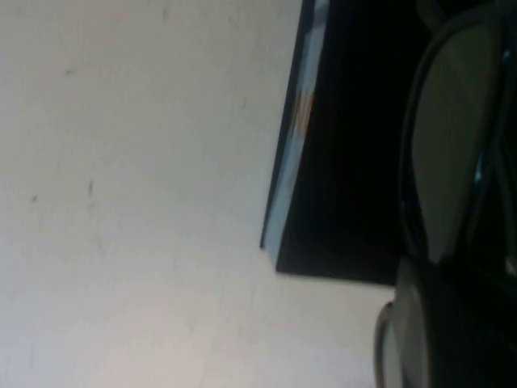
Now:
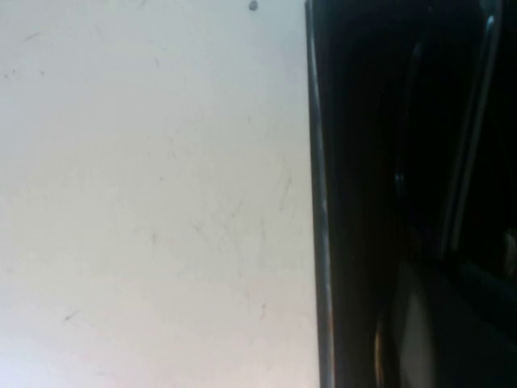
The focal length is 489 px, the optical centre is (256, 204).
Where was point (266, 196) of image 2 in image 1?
out of view
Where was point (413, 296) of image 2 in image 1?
on the gripper
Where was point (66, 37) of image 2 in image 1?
out of view
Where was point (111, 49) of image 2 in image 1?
out of view
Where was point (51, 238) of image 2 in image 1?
out of view
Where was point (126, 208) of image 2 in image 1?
out of view
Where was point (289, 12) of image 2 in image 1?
out of view
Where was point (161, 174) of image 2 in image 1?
out of view
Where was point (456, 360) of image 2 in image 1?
on the gripper
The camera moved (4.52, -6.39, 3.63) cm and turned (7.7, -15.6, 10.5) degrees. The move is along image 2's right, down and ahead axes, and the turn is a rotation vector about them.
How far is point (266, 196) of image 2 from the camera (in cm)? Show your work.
Match in image 1: out of view, so can't triangulate
Depth ≈ 17.3 cm
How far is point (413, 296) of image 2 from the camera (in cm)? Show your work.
Match in image 1: it moves with the camera, so can't triangulate
Depth ≈ 11.4 cm
